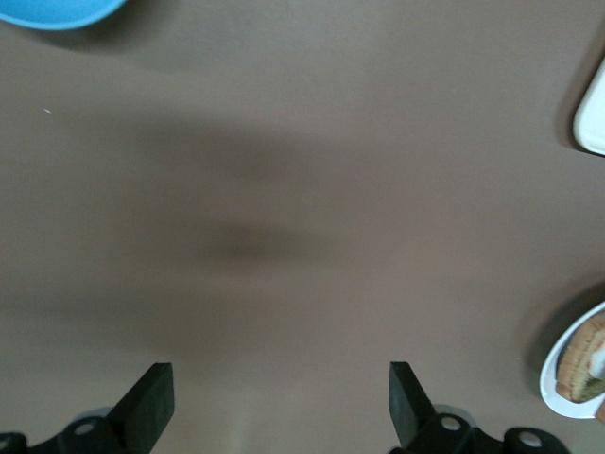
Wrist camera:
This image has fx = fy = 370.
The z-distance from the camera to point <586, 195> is 0.388m.
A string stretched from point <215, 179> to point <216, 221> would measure 0.040m.
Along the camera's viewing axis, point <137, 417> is 0.119m out.
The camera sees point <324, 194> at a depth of 0.339m.
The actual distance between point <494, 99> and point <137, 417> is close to 0.356m.
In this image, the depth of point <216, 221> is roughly 0.333m.
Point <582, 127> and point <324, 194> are 0.253m apart.
